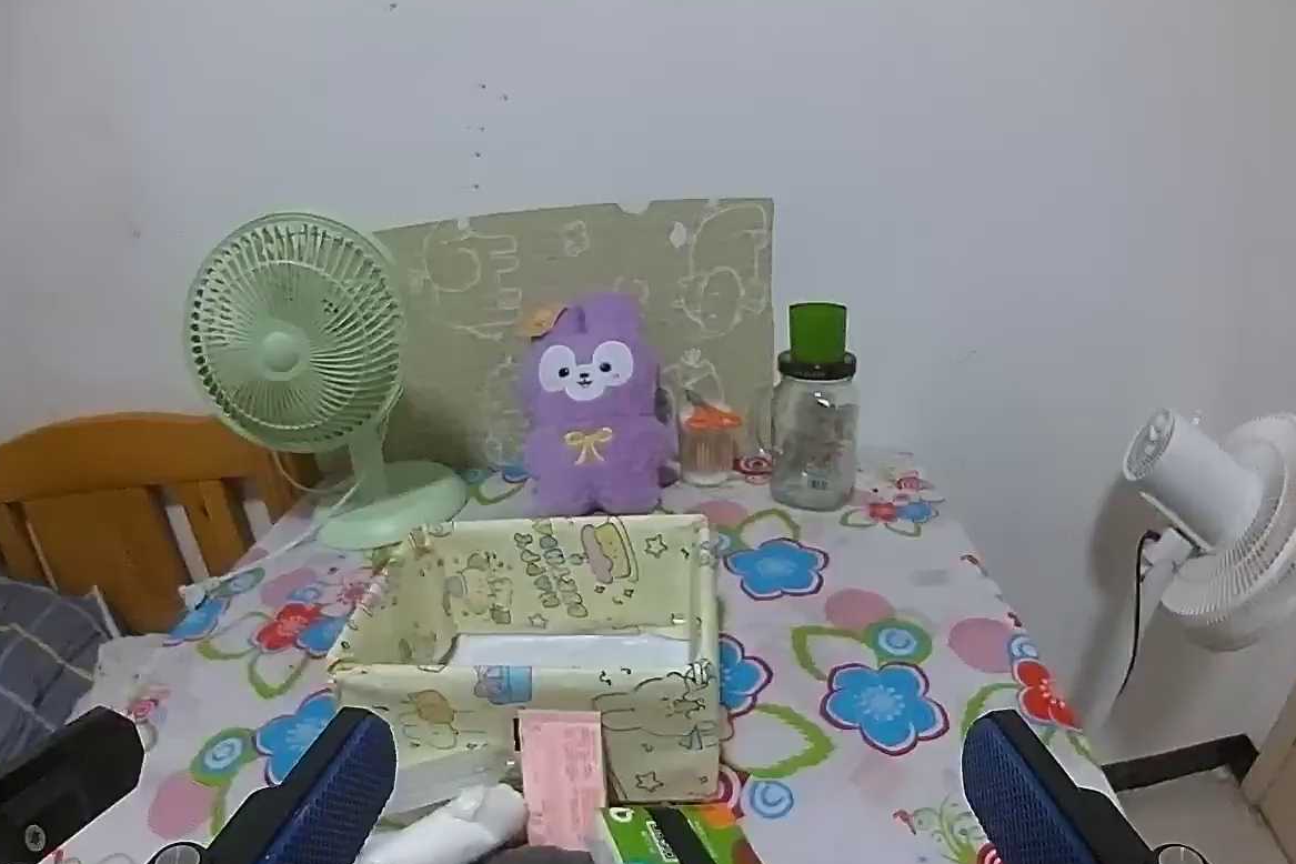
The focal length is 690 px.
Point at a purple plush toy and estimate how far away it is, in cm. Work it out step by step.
Position in the image: (593, 448)
Opposite edges: (523, 406), (654, 401)
Span in the image = √((654 - 523)² + (406 - 401)²) = 131 px
Physical span ≈ 12.6 cm
Distance = focal length · physical span / span in the image = 690 · 12.6 / 131 = 66.4 cm
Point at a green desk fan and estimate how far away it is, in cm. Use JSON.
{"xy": [291, 318], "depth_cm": 46.9}
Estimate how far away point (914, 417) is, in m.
0.73
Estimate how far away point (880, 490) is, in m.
0.66
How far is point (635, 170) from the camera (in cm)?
62.1
